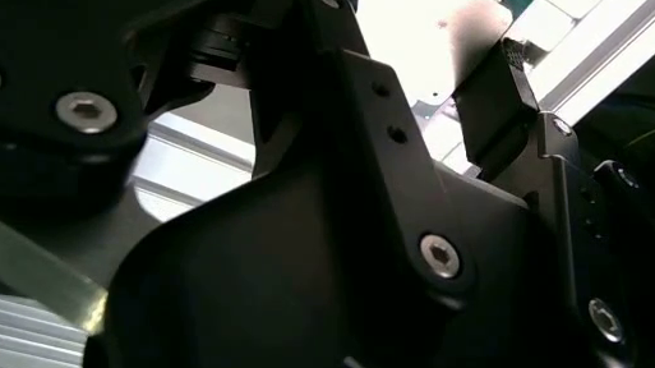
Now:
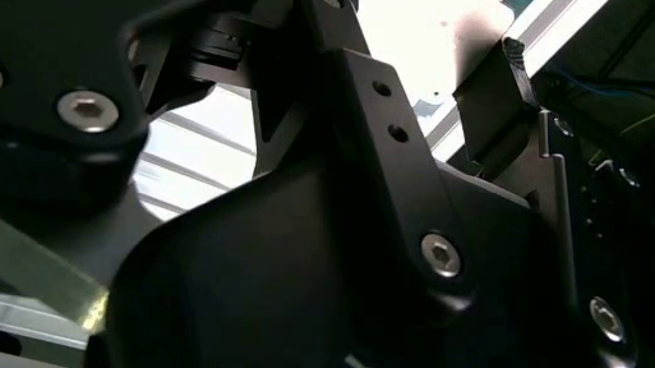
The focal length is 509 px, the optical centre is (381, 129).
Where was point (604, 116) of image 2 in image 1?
[609, 129]
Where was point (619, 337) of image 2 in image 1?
on the gripper
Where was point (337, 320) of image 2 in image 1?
on the gripper
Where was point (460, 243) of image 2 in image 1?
on the gripper
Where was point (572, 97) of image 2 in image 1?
hidden
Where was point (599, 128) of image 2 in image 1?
[604, 141]
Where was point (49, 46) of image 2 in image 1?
on the gripper
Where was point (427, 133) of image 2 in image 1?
hidden
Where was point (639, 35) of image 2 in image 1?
hidden
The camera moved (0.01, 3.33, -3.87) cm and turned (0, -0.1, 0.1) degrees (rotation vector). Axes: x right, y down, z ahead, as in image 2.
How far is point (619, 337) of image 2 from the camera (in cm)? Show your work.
Match in image 1: it moves with the camera, so can't triangulate
Depth ≈ 7.6 cm
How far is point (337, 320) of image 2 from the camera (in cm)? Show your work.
Match in image 1: it moves with the camera, so can't triangulate
Depth ≈ 6.4 cm
